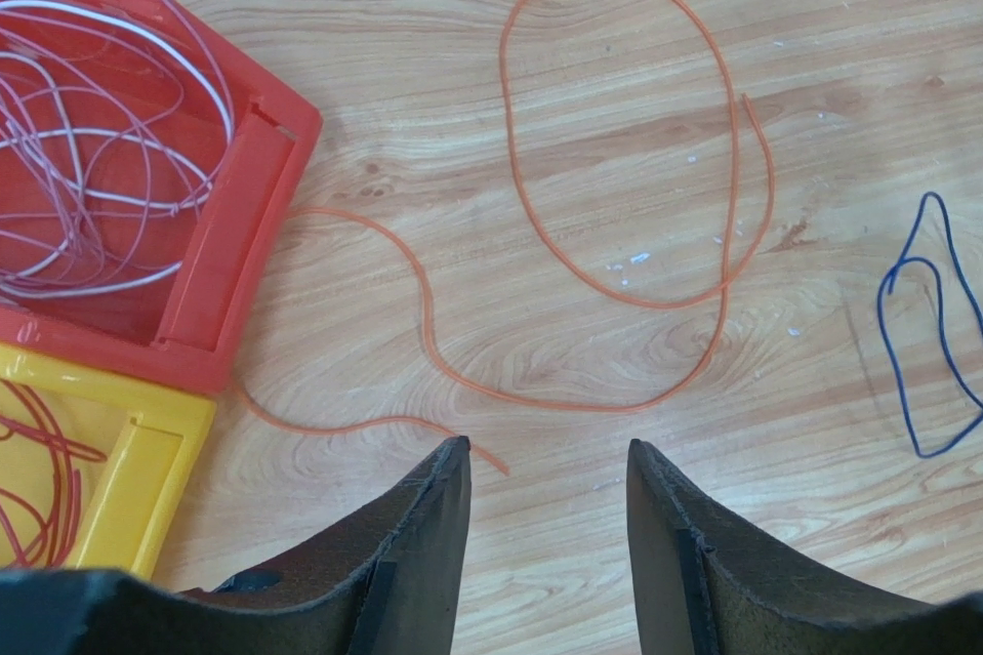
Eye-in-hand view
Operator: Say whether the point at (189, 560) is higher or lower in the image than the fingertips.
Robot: lower
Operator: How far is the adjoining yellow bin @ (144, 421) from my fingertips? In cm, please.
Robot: 16.5 cm
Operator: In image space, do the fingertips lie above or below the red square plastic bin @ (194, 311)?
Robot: below
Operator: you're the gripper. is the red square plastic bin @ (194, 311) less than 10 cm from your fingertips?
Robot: no
